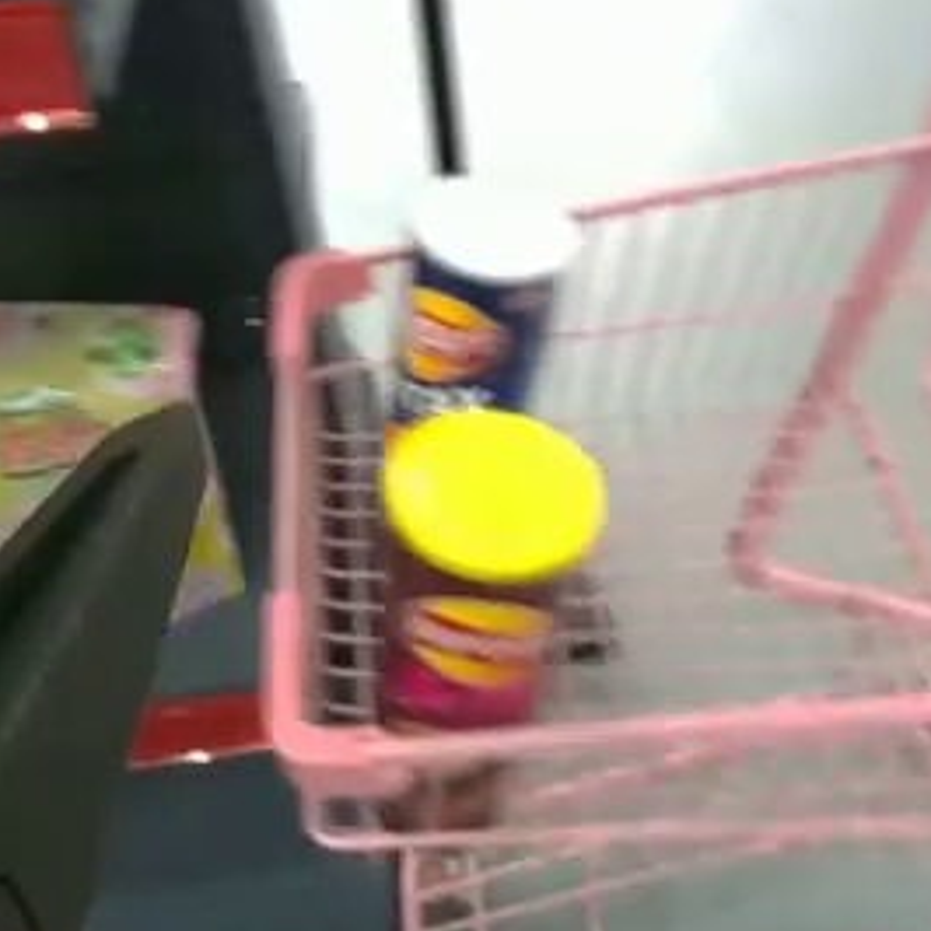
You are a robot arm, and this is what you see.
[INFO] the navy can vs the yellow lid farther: The navy can.
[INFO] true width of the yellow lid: 6.8 centimeters.
